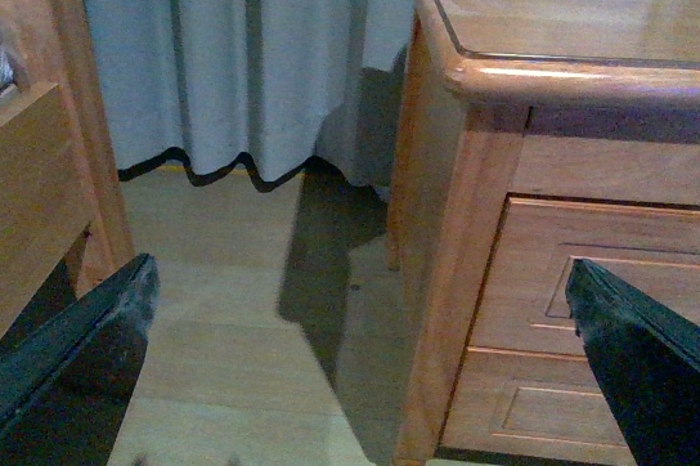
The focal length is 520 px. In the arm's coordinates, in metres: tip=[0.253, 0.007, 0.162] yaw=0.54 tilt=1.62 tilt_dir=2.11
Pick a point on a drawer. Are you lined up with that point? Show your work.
Drawer: pixel (668, 251)
Spot straight below the gripper: below the image
Offset right in the image ≈ 0.235 m
Offset up in the image ≈ 0.198 m
Image right, in the arm's axes = (cos(yaw), sin(yaw)) = (cos(0.54), sin(0.54)) = (0.858, 0.514)
Image up, in the arm's axes = (-sin(yaw), cos(yaw)) = (-0.514, 0.858)
Move = offset right * image right + offset up * image up = 0.235 * (0.858, 0.514) + 0.198 * (-0.514, 0.858) = (0.100, 0.291) m
New position = tip + move = (0.253, 0.007) + (0.100, 0.291) = (0.353, 0.298) m
Length of the move = sqrt(0.100^2 + 0.291^2) = 0.308 m
Lined up (within 0.02 m)? 0.308 >= 0.02, so no
